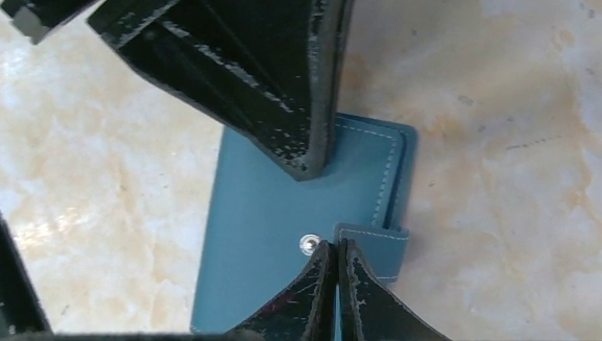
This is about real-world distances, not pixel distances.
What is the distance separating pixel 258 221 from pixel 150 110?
0.236 ft

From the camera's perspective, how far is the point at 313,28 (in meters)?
0.11

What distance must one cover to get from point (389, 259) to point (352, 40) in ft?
0.30

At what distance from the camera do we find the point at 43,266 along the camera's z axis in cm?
22.9

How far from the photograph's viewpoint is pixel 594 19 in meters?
0.17

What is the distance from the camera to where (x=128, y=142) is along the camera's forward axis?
8.41 inches

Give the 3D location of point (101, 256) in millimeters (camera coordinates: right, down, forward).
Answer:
(-93, 40, 221)

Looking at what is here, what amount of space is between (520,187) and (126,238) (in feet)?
0.58

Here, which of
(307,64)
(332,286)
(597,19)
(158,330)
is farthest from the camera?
(158,330)

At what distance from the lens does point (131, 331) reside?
0.23 meters

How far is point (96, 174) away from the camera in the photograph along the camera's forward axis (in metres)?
0.22

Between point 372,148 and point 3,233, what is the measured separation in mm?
185

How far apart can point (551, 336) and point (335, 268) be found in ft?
0.40

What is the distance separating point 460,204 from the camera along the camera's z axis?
18.2 centimetres

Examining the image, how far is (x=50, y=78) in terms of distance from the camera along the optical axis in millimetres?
220

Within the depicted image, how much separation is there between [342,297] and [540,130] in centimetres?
12.2

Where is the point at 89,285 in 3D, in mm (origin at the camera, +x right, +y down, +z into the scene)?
(-100, 55, 224)

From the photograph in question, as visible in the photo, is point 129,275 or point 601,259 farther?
point 129,275

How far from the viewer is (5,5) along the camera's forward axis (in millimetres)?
112

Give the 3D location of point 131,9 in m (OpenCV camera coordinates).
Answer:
(-0.042, -0.040, 0.120)

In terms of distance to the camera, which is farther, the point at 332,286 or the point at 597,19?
the point at 597,19

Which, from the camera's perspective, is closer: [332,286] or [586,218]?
[332,286]

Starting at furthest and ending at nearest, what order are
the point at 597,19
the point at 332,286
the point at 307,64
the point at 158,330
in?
the point at 158,330 > the point at 597,19 > the point at 307,64 > the point at 332,286
